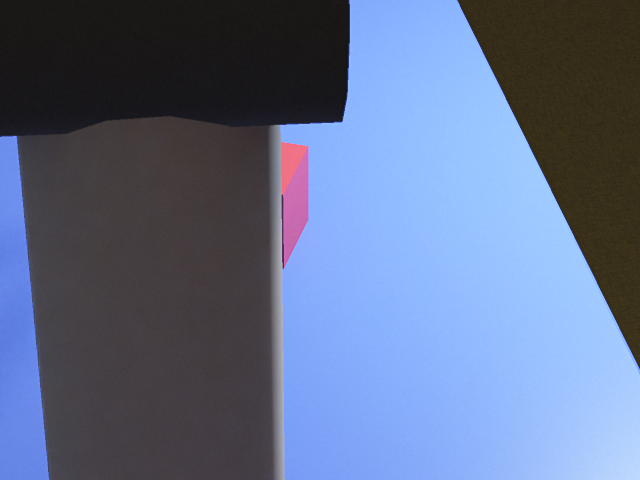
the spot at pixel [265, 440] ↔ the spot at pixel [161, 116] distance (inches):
4.1
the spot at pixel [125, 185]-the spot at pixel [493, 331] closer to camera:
spot at pixel [125, 185]
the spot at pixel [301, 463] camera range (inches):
34.9
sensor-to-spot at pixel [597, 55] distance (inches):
99.5
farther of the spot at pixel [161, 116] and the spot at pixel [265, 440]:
spot at pixel [265, 440]
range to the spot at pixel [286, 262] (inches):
39.2
